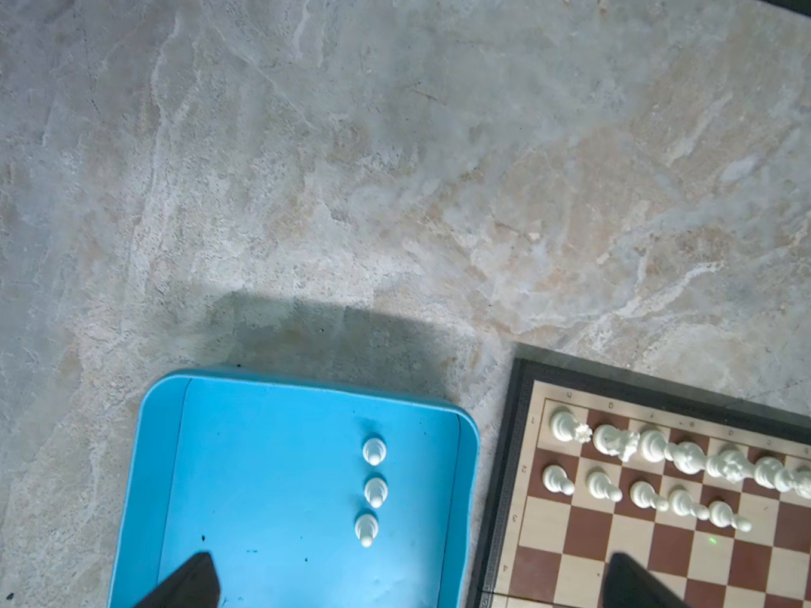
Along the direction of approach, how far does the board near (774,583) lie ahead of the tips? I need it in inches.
4.7 in more.

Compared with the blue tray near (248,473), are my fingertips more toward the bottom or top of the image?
The fingertips are closer to the bottom edge than the blue tray near (248,473).

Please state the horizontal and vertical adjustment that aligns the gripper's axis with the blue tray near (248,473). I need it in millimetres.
The alignment correction needed for the blue tray near (248,473) in the gripper's frame is 104 mm to the left and 105 mm down.

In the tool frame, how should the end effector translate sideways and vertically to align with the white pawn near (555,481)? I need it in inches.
Shift 3.8 in to the right and 4.2 in down.

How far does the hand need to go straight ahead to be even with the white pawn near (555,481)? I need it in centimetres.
13.3 cm in the pointing direction.

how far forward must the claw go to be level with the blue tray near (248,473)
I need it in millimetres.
Close to 141 mm.

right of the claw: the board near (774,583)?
Yes

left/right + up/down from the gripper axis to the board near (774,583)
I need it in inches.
The sideways and vertical offset from the gripper's axis to the board near (774,583) is 10.4 in to the right and 7.3 in down.

